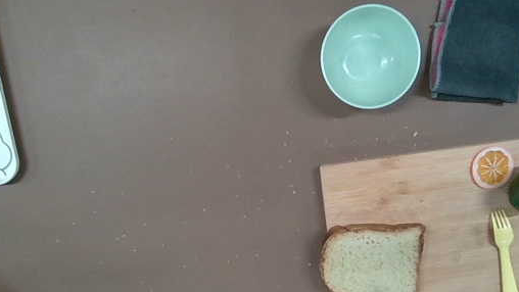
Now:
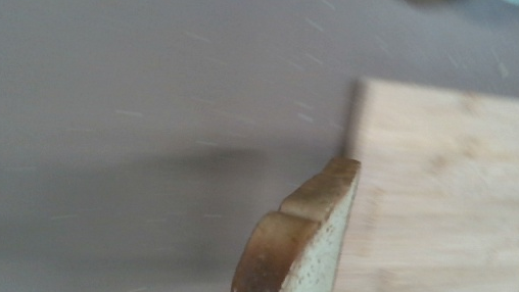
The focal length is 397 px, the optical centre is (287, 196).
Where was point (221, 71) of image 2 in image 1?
[239, 183]
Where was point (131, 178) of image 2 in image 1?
[208, 245]
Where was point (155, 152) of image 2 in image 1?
[217, 230]
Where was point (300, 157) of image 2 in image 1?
[294, 217]
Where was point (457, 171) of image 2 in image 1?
[398, 204]
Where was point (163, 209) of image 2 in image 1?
[227, 259]
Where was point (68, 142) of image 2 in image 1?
[177, 233]
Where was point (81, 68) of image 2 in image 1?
[176, 198]
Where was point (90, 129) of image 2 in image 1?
[185, 225]
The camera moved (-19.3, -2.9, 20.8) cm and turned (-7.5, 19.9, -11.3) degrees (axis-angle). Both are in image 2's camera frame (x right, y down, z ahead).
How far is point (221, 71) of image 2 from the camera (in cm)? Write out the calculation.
In image 1: (239, 183)
Lens distortion: small
Corrected for the turn = (239, 183) rotated by (7.5, -19.9, 11.3) degrees = (95, 101)
Disparity in x = 95 - 221 = -126 px
Pixels from centre = 95 - 287 = -192 px
Depth = (focal length * move right - pixels from centre * move ahead) / disparity = (397 * (-19.3) - (-192) * 20.8) / (-126) = (-7662.1 - (-3993.6)) / (-126) = -3668.5 / (-126) = 29.1 cm
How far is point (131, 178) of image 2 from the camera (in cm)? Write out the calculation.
In image 1: (208, 245)
Lens distortion: small
Corrected for the turn = (208, 245) rotated by (7.5, -19.9, 11.3) degrees = (44, 162)
Disparity in x = 44 - 131 = -87 px
Pixels from centre = 44 - 287 = -243 px
Depth = (focal length * move right - pixels from centre * move ahead) / disparity = (397 * (-19.3) - (-243) * 20.8) / (-87) = (-7662.1 - (-5054.4)) / (-87) = -2607.7 / (-87) = 30.0 cm
